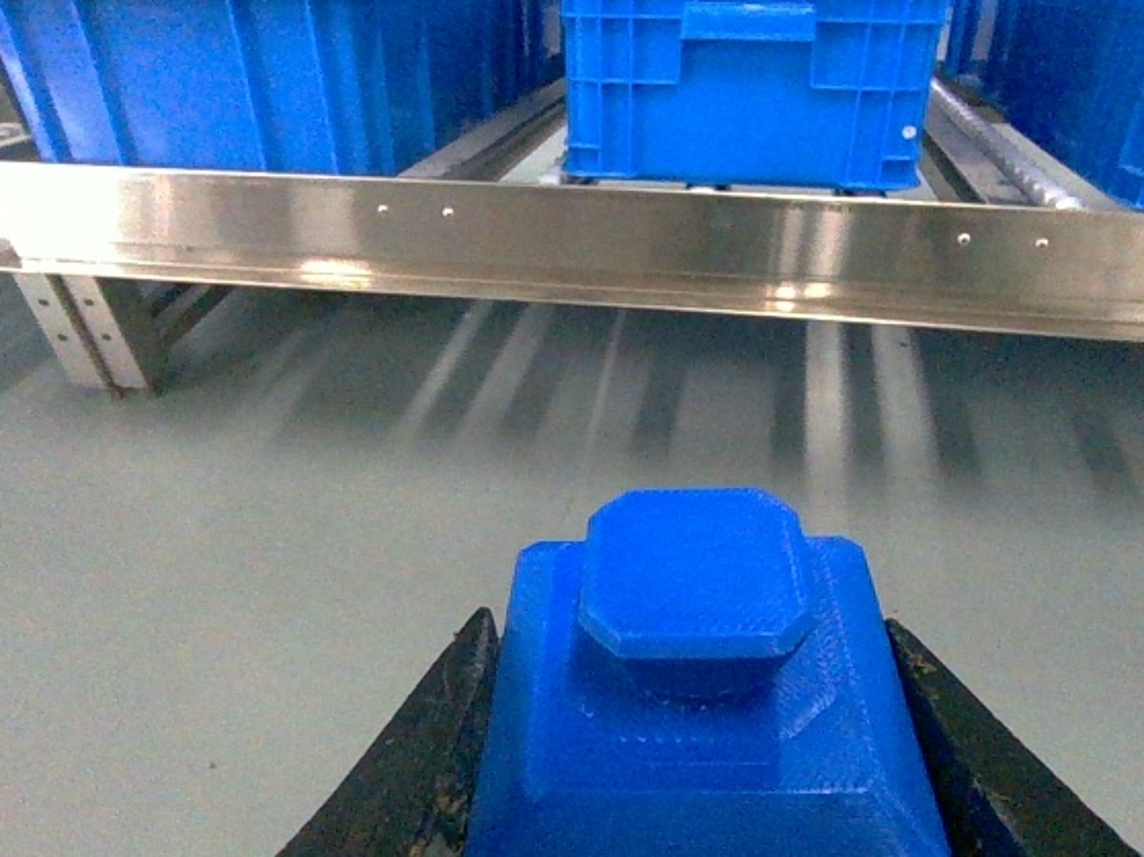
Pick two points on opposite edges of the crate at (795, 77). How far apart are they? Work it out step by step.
Actual size ≈ 29.1 cm
Edge pixels: (568, 77), (929, 77)
Apparent size = 929 - 568 = 361 px
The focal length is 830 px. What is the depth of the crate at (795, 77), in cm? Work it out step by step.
Distance = focal length · actual size / apparent size = 830 · 29.1 / 361 = 66.9 cm
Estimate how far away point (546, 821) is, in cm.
6.7
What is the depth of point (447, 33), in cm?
80.5
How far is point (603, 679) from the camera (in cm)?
7.4
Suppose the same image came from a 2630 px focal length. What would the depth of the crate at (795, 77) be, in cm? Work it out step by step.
Distance = focal length · actual size / apparent size = 2630 · 29.1 / 361 = 212.0 cm
